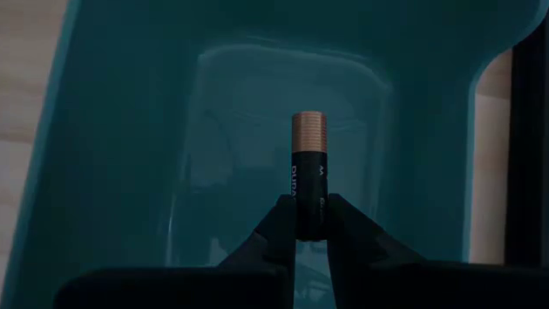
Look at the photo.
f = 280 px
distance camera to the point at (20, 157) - 14.6 cm
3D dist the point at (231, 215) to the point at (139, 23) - 9.6 cm
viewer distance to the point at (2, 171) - 14.5 cm
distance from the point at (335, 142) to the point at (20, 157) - 16.6 cm
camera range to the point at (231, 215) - 15.1 cm
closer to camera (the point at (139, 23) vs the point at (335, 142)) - the point at (139, 23)
